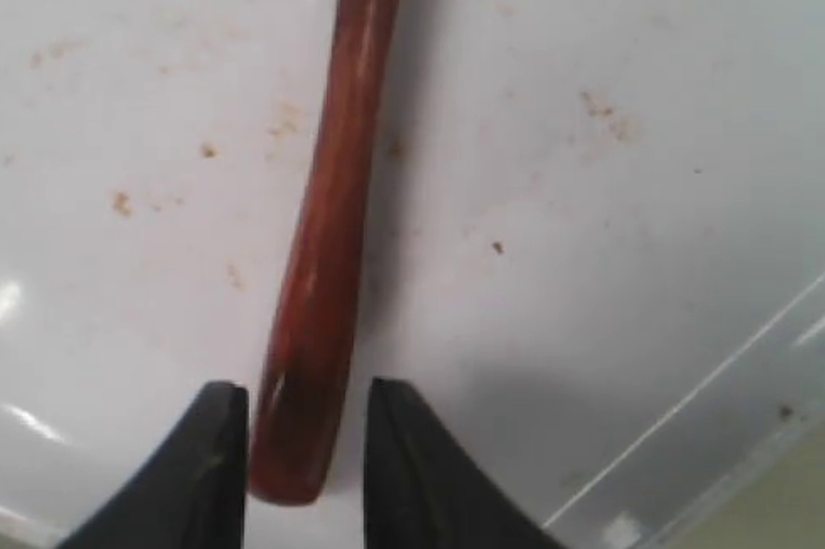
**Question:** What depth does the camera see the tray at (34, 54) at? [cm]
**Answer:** That's 11.8 centimeters.

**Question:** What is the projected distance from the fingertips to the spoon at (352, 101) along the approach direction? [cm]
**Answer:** Estimated 1.7 centimeters.

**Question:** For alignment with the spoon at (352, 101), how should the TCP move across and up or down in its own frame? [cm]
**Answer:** It's 0.6 centimeters to the right and 4.6 centimeters up.

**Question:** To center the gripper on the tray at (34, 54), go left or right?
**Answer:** It's left for the tray at (34, 54).

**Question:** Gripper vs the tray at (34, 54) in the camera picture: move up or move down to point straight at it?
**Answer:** Looks like up.

